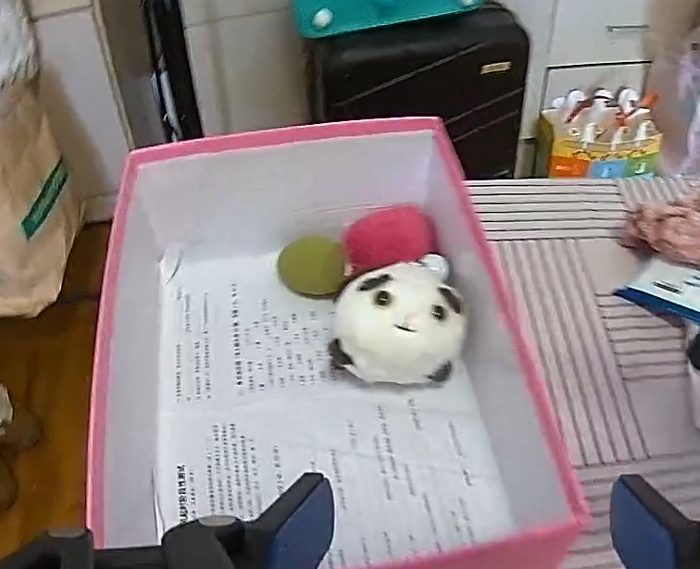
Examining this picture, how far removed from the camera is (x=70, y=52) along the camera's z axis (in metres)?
1.215

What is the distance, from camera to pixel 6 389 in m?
1.176

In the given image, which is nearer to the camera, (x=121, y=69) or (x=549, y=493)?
(x=549, y=493)

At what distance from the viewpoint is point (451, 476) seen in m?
0.376

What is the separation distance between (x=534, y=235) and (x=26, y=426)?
101.7 centimetres

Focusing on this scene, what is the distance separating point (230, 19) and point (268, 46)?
0.090 metres

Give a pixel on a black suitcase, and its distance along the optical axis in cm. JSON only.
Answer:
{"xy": [420, 81], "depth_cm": 103.8}

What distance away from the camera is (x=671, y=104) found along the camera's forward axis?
1.311m

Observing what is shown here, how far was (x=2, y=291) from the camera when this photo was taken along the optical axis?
110.8cm

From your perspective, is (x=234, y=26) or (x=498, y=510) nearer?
(x=498, y=510)

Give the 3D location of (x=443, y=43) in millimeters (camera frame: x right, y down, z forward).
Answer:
(133, -370, 1009)

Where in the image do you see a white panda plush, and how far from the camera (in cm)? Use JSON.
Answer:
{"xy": [397, 331], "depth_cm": 37.2}

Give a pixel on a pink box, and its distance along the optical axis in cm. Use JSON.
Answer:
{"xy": [536, 405], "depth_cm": 29.9}

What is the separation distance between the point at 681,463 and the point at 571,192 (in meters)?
0.257

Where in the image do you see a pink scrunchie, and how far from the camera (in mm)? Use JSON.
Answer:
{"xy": [684, 225], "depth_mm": 442}

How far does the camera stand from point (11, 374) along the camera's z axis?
1.271 meters

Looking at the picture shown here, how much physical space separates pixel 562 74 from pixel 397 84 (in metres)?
0.493

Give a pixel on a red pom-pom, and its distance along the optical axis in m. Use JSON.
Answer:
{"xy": [388, 234], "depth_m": 0.465}

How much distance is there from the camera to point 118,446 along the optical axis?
1.053 ft

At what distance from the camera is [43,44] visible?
1186 mm

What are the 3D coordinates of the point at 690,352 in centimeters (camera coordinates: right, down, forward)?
(9.2, 1.8, 17.2)

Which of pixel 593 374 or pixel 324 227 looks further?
pixel 324 227

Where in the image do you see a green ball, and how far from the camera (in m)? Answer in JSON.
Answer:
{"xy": [311, 266], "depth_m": 0.462}
